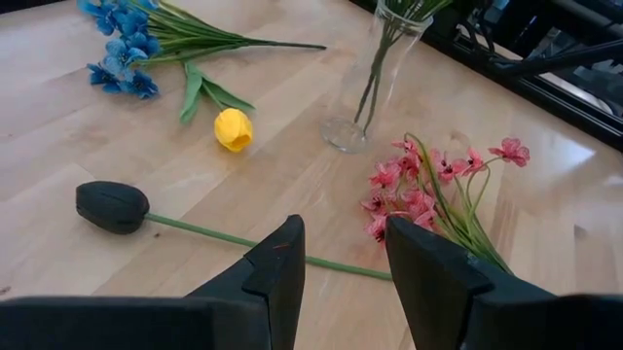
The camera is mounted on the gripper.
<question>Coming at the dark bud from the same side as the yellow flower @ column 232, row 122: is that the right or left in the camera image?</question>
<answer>right</answer>
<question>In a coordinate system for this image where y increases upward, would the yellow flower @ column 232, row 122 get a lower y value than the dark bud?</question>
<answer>no</answer>
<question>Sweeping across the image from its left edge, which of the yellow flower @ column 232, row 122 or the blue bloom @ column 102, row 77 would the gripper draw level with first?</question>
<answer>the blue bloom</answer>
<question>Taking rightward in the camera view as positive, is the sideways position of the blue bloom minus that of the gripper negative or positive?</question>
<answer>negative</answer>
